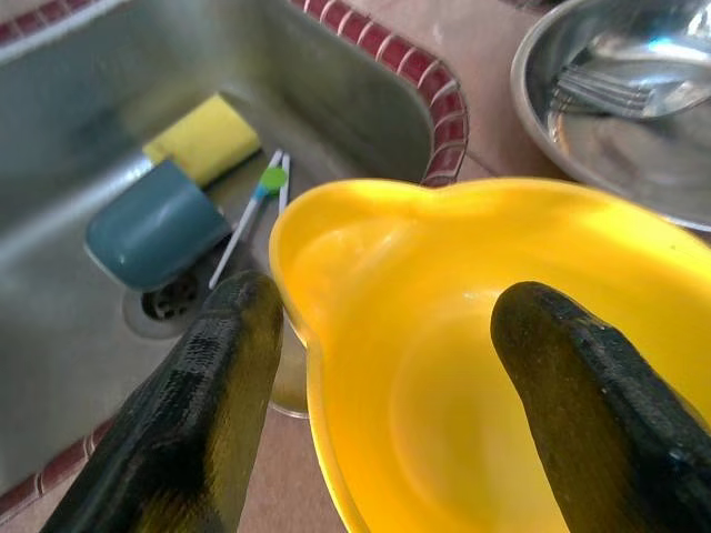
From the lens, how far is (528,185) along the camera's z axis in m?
0.122

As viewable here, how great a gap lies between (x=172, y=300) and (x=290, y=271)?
0.297m

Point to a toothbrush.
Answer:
[258, 200]

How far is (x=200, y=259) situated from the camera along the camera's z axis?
0.390m

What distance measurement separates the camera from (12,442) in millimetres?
330

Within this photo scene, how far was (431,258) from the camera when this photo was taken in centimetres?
13.7

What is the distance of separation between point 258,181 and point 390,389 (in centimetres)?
33.4

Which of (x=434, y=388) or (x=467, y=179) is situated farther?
(x=467, y=179)

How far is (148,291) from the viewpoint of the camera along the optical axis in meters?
0.362

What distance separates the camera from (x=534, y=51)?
0.197 meters

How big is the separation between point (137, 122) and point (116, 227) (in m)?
0.135

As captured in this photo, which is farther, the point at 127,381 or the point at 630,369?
the point at 127,381

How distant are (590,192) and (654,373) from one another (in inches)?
2.63

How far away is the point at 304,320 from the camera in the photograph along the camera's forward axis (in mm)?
107

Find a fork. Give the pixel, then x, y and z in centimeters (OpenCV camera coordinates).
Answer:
(607, 96), at (11.5, -7.9, 20.6)

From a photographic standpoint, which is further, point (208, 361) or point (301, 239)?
point (301, 239)

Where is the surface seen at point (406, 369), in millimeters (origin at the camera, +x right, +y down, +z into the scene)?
(14, 31, 134)

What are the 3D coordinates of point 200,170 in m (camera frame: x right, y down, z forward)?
(-0.148, -0.089, 0.416)

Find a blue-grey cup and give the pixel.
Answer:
(156, 228)

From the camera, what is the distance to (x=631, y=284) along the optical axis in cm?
12.4
